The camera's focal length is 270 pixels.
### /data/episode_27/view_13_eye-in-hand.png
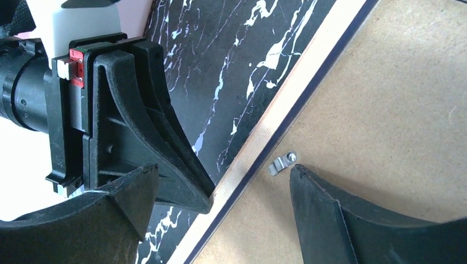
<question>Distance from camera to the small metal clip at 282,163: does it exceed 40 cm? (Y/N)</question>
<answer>N</answer>
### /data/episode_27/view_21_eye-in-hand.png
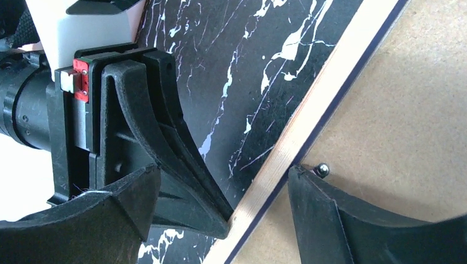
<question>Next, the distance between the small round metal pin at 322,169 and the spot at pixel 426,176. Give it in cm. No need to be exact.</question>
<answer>5 cm</answer>
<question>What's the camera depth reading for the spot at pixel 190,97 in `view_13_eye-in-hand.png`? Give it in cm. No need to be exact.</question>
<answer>27 cm</answer>
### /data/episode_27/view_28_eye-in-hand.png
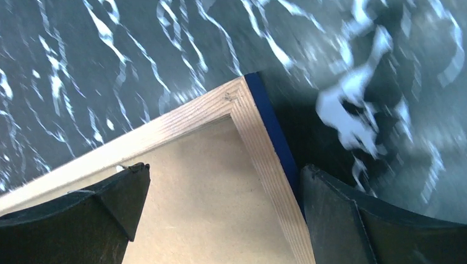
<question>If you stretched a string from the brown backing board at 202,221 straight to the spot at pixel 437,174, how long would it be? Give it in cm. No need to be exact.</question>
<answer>15 cm</answer>
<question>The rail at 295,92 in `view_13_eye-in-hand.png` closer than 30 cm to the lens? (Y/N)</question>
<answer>Y</answer>
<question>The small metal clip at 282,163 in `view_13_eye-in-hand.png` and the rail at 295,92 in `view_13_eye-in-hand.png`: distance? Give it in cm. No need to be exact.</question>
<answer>4 cm</answer>
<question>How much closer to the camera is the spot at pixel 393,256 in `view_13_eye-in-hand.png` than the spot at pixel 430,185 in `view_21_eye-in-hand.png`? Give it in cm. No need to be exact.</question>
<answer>5 cm</answer>
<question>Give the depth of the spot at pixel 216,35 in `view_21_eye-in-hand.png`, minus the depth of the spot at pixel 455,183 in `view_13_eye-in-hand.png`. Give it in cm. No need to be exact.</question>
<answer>13 cm</answer>
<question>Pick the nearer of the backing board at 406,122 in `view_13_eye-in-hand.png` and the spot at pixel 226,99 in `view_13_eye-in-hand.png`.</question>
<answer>the backing board at 406,122 in `view_13_eye-in-hand.png`</answer>
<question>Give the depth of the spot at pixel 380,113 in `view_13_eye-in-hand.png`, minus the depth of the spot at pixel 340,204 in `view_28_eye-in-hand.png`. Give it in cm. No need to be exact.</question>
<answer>3 cm</answer>
